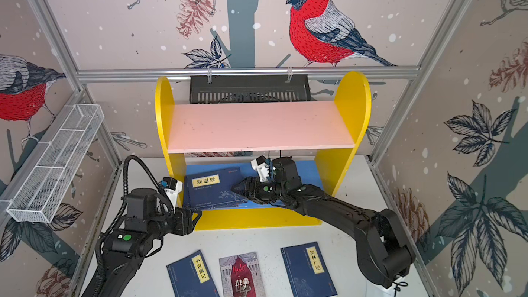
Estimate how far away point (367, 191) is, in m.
1.105
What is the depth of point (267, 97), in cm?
106.9
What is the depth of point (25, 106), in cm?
74.8
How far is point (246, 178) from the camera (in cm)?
82.9
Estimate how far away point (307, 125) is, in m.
0.763
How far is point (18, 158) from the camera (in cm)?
72.7
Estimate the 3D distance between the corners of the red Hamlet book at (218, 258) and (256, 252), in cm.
13.2
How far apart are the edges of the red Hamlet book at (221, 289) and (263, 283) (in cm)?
13.2
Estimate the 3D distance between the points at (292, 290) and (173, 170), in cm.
52.5
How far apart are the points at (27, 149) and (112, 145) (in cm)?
45.4
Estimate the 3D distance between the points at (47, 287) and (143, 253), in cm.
48.6
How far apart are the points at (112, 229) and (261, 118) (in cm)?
48.2
